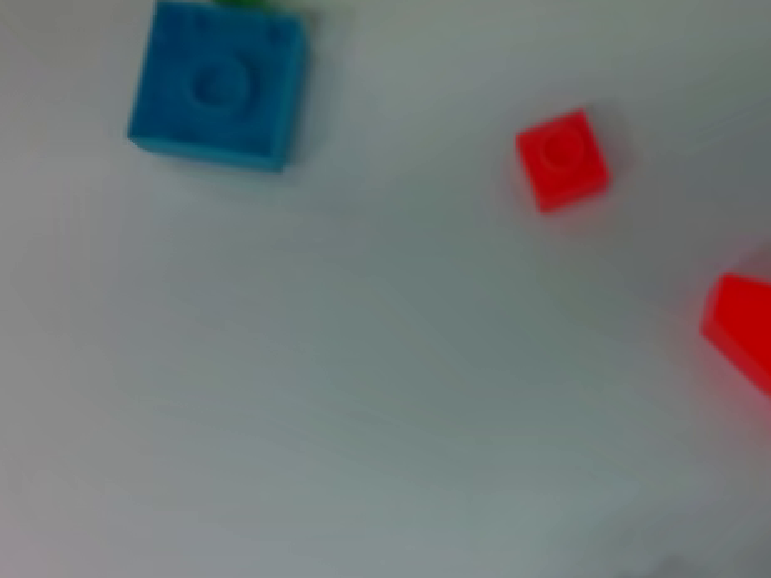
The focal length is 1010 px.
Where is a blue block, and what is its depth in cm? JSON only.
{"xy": [218, 84], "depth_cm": 21.9}
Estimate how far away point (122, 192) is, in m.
0.227
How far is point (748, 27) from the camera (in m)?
0.226
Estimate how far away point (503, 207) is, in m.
0.223
